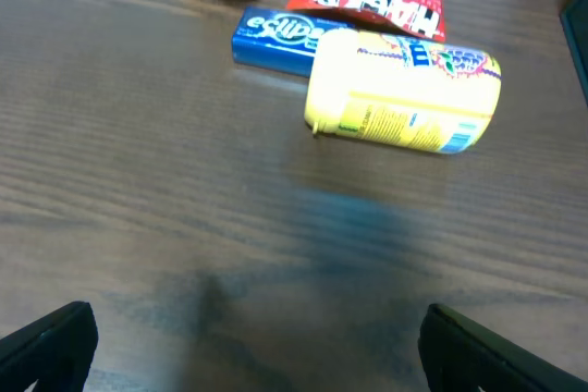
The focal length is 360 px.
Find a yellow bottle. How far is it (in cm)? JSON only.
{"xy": [403, 90], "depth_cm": 17.4}
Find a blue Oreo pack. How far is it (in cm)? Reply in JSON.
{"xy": [278, 34], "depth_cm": 23.1}
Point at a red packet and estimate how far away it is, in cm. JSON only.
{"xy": [416, 15], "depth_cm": 24.6}
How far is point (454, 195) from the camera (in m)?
0.202
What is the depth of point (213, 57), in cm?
25.2
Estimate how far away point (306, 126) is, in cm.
22.4
